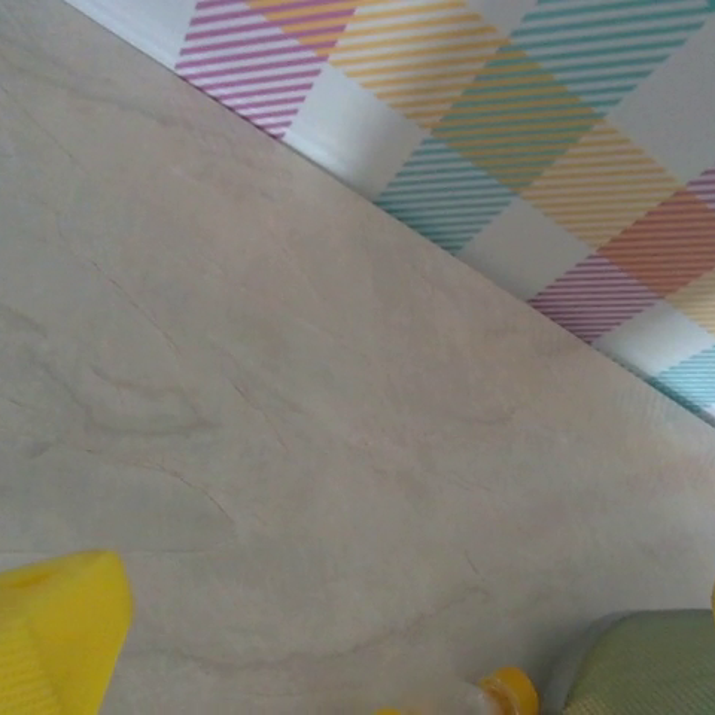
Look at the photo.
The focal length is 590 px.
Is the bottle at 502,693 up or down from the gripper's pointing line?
Move down.

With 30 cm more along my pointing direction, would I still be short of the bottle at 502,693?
No

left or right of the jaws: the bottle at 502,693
Right, I think.

